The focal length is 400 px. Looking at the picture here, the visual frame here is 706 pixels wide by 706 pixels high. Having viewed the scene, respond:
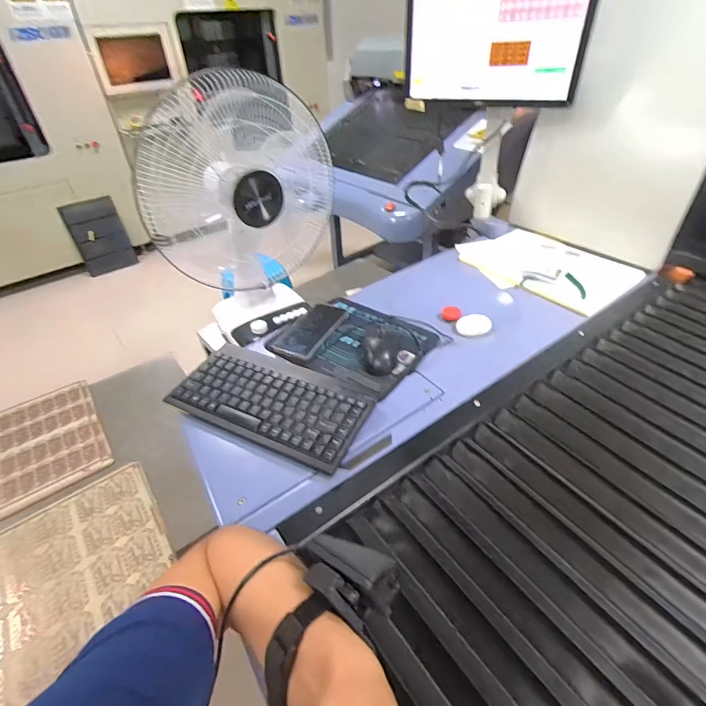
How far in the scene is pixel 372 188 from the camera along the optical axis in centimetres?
156.1

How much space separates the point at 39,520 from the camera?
76.4 centimetres

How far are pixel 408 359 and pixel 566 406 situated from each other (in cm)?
24.8

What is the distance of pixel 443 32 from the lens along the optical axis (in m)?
0.858

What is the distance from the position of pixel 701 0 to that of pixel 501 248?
1.708 feet

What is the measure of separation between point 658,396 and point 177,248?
1.037m

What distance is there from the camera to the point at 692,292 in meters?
0.814

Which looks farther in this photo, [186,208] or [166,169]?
[186,208]

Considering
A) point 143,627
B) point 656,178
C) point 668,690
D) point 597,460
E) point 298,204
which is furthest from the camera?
point 298,204

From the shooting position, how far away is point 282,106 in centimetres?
93.1

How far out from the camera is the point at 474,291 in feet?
2.756

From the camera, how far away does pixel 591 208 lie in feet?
3.176

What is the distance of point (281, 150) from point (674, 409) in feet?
3.133

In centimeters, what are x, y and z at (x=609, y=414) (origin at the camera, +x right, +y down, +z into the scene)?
(37.1, 8.8, 57.9)

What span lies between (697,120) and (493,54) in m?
0.417

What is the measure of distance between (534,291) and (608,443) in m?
0.364

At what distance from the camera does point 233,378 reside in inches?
24.51

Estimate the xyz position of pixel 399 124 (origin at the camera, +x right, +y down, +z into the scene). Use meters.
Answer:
(0.272, -1.330, 2.325)

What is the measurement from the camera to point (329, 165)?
1.078 meters

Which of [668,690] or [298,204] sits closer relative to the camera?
[668,690]

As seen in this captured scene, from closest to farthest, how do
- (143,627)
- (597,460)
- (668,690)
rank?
1. (143,627)
2. (668,690)
3. (597,460)

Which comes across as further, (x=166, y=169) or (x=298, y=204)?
(x=298, y=204)

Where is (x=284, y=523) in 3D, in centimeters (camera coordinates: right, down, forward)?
(-8.0, 19.9, 46.6)
